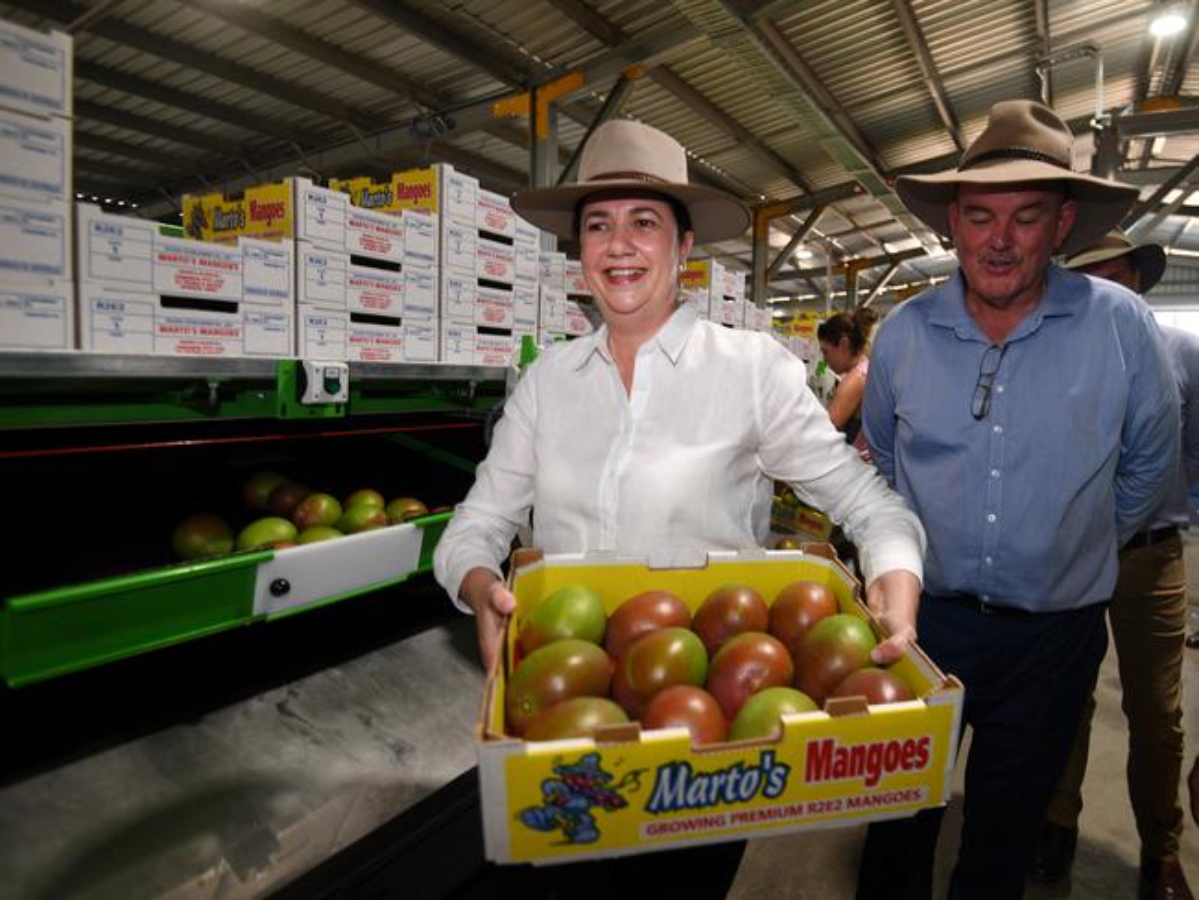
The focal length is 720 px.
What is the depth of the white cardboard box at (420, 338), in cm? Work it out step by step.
Opposite edges: (420, 320), (420, 362)
Real size ≈ 15.6 cm
Apparent size = 362 − 320 = 42 px
Depth = focal length × real size ÷ apparent size = 720 × 15.6 ÷ 42 = 267.4 cm
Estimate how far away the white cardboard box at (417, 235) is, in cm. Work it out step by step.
Opposite edges: (419, 213), (419, 266)
Real size ≈ 19.3 cm
Apparent size = 266 − 213 = 53 px
Depth = focal length × real size ÷ apparent size = 720 × 19.3 ÷ 53 = 262.2 cm
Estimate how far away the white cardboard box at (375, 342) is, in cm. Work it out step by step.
Opposite edges: (347, 339), (403, 339)
Real size ≈ 19.3 cm
Apparent size = 403 − 347 = 56 px
Depth = focal length × real size ÷ apparent size = 720 × 19.3 ÷ 56 = 248.1 cm
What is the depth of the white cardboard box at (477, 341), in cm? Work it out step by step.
Opposite edges: (439, 341), (515, 350)
Real size ≈ 30.2 cm
Apparent size = √((515 − 439)² + (350 − 341)²) = 77 px
Depth = focal length × real size ÷ apparent size = 720 × 30.2 ÷ 77 = 282.4 cm
